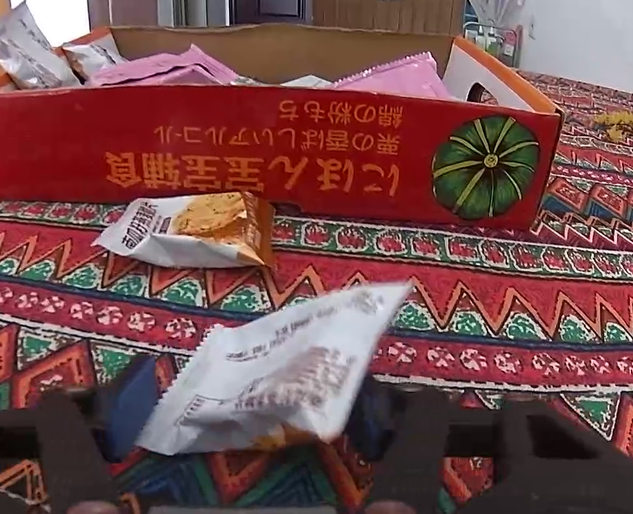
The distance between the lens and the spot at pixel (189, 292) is 20.5 centimeters.
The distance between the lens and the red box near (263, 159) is 24.5 centimeters.
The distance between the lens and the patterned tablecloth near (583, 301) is 21.6 centimeters.
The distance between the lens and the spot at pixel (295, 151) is 24.2 centimeters.
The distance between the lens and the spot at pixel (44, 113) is 22.8 centimeters.
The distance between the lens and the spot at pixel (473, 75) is 36.3 centimeters.
